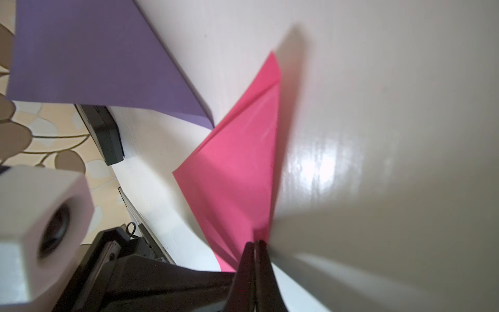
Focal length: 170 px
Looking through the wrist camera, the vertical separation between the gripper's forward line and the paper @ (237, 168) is 4.6cm up.
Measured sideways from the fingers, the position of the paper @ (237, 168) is 0.8cm left.
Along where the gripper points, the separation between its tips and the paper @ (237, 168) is 0.8cm.
